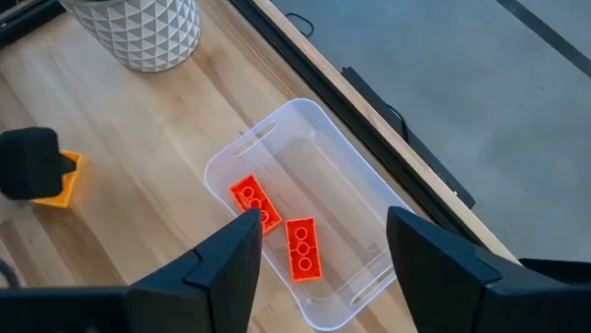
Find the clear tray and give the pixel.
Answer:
(301, 145)

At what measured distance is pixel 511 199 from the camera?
1.22 meters

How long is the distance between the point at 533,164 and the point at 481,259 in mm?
1501

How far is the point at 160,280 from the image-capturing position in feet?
0.20

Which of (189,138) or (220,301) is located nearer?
(220,301)

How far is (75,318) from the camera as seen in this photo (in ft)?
0.12

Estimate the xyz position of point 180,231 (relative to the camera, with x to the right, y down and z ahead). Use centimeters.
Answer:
(-13.8, 7.8, 38.2)

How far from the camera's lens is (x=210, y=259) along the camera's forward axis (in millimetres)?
69

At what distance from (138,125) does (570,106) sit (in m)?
1.66

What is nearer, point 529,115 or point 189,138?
point 189,138

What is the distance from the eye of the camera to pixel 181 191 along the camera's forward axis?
39.5cm

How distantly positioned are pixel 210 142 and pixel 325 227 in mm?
182

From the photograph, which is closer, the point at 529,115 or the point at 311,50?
the point at 311,50

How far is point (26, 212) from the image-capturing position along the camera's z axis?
389 millimetres

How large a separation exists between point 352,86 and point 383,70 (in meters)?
1.05

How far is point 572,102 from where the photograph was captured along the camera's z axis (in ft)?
4.36

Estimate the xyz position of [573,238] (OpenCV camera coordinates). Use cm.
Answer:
(104.3, 26.9, 117.7)

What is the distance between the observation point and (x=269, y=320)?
1.164 feet
